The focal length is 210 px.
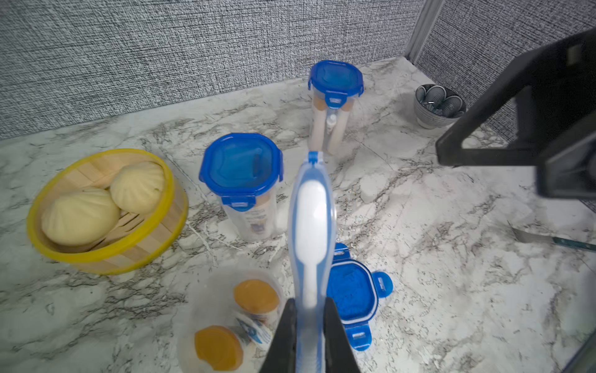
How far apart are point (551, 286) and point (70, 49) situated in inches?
35.27

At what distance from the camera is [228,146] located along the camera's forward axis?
0.765 feet

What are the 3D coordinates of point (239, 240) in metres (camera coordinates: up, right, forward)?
(-0.073, -0.100, 0.321)

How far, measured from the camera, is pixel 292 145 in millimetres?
428

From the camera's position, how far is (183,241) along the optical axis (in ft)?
1.025

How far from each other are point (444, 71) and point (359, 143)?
0.449 meters

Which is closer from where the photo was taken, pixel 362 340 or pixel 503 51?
pixel 362 340

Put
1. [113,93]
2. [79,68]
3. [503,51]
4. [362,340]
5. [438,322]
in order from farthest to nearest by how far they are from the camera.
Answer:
1. [503,51]
2. [113,93]
3. [79,68]
4. [438,322]
5. [362,340]

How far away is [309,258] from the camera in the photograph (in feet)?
0.271

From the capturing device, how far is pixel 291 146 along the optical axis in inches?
16.79

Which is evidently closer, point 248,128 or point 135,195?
point 135,195

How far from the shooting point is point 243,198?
20.7 centimetres

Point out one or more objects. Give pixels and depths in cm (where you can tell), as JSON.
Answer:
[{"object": "blue toothbrush", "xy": [310, 206]}, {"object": "steamer", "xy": [96, 258], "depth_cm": 24.0}]

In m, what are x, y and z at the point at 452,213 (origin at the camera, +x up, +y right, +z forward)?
(-0.040, 0.271, 0.382)

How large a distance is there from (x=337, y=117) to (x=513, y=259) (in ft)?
1.208

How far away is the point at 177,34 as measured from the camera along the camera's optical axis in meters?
0.421

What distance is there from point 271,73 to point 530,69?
533 millimetres

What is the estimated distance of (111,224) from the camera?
11.24 inches
